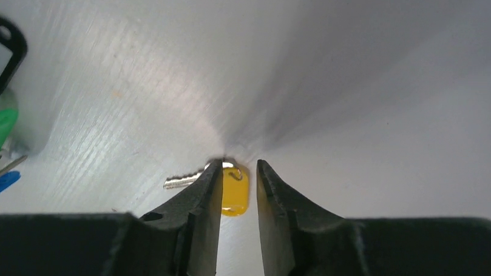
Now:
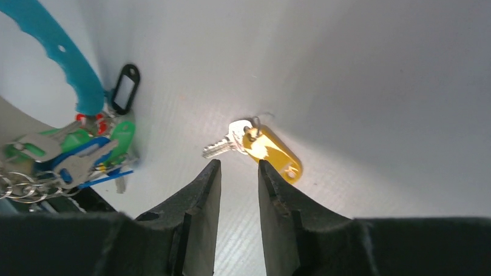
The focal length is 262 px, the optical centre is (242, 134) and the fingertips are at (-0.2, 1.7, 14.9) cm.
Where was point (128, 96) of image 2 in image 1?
[1, 71]
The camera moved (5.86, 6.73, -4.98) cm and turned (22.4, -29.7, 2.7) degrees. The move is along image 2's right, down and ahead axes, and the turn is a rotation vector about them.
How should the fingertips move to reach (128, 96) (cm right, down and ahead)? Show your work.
Same point in image 1: (1, 71)
Lens distortion: small
Without the rotation = (1, 71) rotated by (-22.4, 29.7, -2.7) degrees = (184, 186)
Parallax in y = 186 - 96 = 90 px
Pixels from centre = 186 - 134 = 52 px
Depth = (focal length · move down - pixels from centre · move ahead) / parallax = (262 · 6.73 - 52 · (-4.98)) / 90 = (1763.26 - (-258.96)) / 90 = 2022.22 / 90 = 22.5 cm
Right of the camera = (x - centre x) · depth / focal length = (128 - 242) · 22.5 / 262 = -9.8 cm
Down from the camera = (y - centre y) · depth / focal length = (96 - 134) · 22.5 / 262 = -3.3 cm
Offset = (right, down, depth) - fingertips = (-9.8, -3.3, 22.5) - (-0.2, 1.7, 14.9) = (-9.6, -5.0, 7.6) cm
Between the fingers? no
